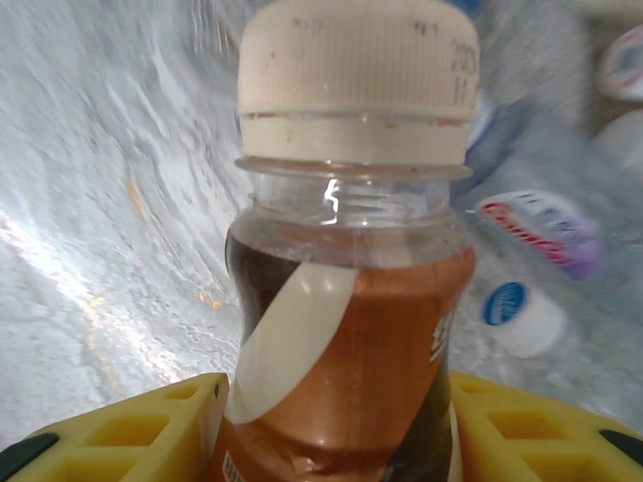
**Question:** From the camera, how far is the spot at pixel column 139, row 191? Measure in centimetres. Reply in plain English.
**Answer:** Somewhere near 17.9 cm.

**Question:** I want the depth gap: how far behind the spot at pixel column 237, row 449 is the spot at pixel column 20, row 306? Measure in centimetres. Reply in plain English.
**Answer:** About 11.3 cm further away.

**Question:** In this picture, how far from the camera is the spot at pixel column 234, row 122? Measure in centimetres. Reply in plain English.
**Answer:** Looks like 18.2 cm.

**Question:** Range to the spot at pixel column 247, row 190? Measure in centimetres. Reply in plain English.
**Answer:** I'd estimate 18.7 cm.

